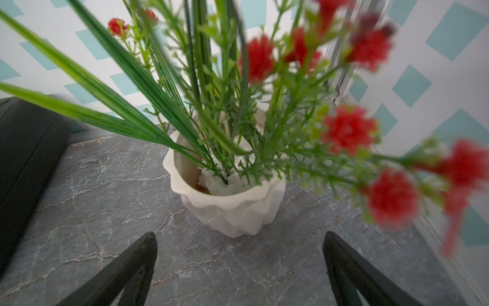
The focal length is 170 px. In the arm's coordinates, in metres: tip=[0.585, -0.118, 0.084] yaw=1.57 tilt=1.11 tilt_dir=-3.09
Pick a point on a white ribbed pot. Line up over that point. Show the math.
White ribbed pot: at (236, 215)
Going straight down, the gripper lands at: (248, 260)
Gap right in the picture ≈ -0.003 m
Gap up in the picture ≈ 0.015 m
Picture right, in the arm's axes = (cos(yaw), sin(yaw)) = (cos(1.57), sin(1.57)) = (0.001, 1.000)
Picture up, in the arm's axes = (-sin(yaw), cos(yaw)) = (-1.000, 0.001)
Move = gap right × picture right + gap up × picture up = -0.003 × (0.001, 1.000) + 0.015 × (-1.000, 0.001) = (-0.015, -0.003) m
Target = tip + move = (0.585, -0.118) + (-0.015, -0.003) = (0.570, -0.121) m
Distance to move = √((-0.015)² + (-0.003)²) = 0.015 m
Lined up to begin with (within 0.02 m)? 0.015 < 0.02, so yes
